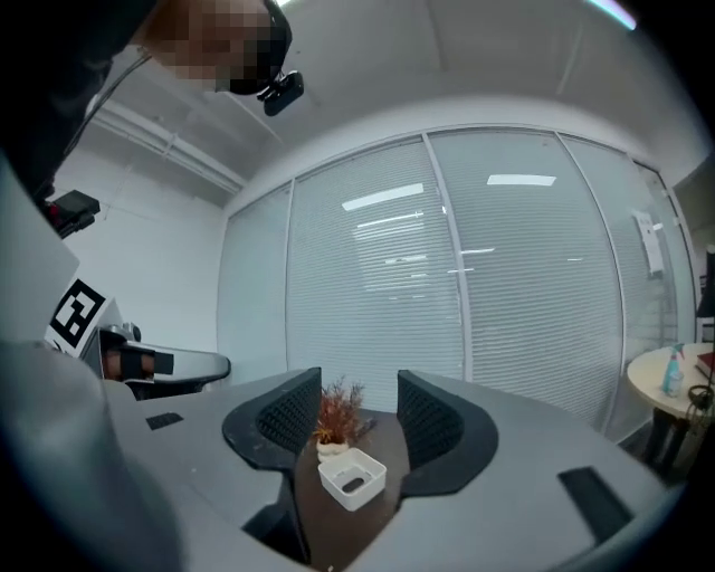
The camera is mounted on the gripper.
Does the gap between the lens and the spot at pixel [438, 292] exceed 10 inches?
yep
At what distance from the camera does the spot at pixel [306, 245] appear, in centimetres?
approx. 107.8 centimetres
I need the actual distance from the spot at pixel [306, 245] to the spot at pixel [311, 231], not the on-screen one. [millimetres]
approx. 96 millimetres
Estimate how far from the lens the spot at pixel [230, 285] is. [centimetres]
approx. 135.2 centimetres
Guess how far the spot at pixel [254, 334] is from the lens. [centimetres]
approx. 115.1 centimetres
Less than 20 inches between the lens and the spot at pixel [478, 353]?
nope
